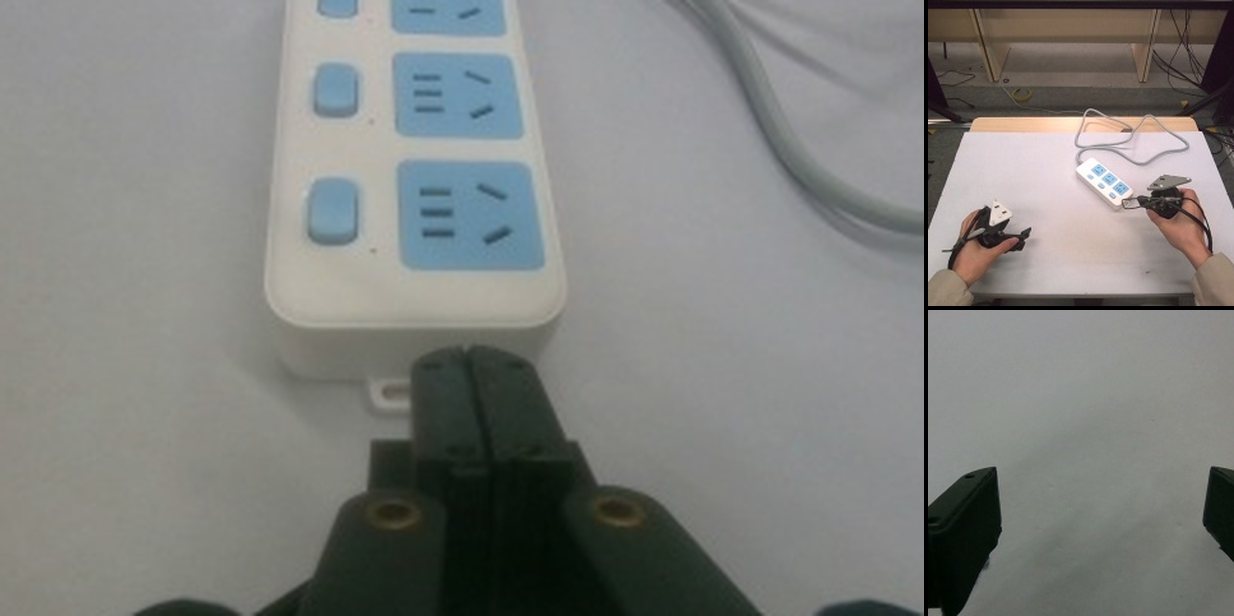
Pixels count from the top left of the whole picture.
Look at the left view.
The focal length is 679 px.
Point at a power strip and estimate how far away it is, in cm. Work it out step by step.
Position in the image: (418, 219)
Opposite edges: (272, 196), (548, 196)
Apparent span = 548 - 272 = 276 px
True span ≈ 7.0 cm
Depth = focal length * true span / apparent span = 679 * 7.0 / 276 = 17.2 cm
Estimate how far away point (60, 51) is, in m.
0.23
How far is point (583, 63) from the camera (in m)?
0.24
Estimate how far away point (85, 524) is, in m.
0.15
